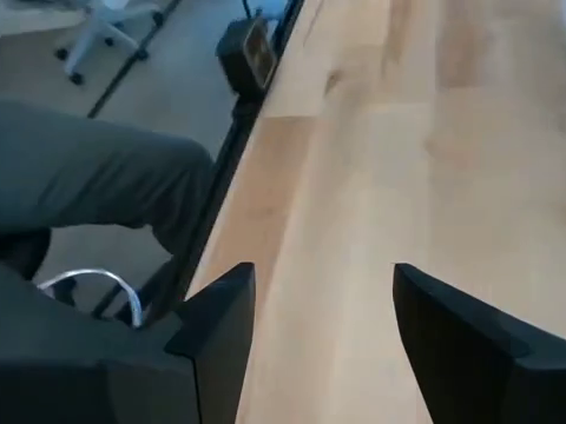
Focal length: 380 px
[request] Which one is farther, camera-wise: the spot at pixel x=26, y=189 or the spot at pixel x=335, y=226?
[reply] The spot at pixel x=26, y=189 is further.
[request] Tell me the depth offset from the spot at pixel x=250, y=178 to the spot at pixel x=5, y=144.
[reply] About 0.23 m further away.
[request] Quick one: depth of the spot at pixel x=446, y=186?
[reply] Its depth is about 0.23 m.
[request] From the camera's point of view, how much farther is the spot at pixel x=126, y=165 than the spot at pixel x=407, y=153?
[reply] Depth difference is 0.30 m.
[request] distance from the spot at pixel x=26, y=189 to the spot at pixel x=126, y=165?
[reply] I'd say 0.13 m.
